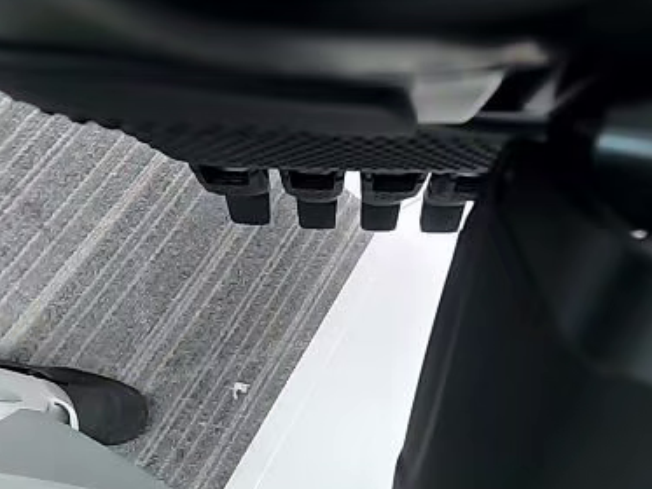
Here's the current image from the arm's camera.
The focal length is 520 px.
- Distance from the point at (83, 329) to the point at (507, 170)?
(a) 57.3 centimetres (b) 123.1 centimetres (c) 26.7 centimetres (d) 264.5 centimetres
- a
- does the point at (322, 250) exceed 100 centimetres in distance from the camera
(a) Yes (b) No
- b
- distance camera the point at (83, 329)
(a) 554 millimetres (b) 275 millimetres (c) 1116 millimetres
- a
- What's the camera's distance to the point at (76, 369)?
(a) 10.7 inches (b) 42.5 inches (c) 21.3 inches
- c
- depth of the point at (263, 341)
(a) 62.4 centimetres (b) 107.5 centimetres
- a
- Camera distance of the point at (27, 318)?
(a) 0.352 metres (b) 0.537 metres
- b
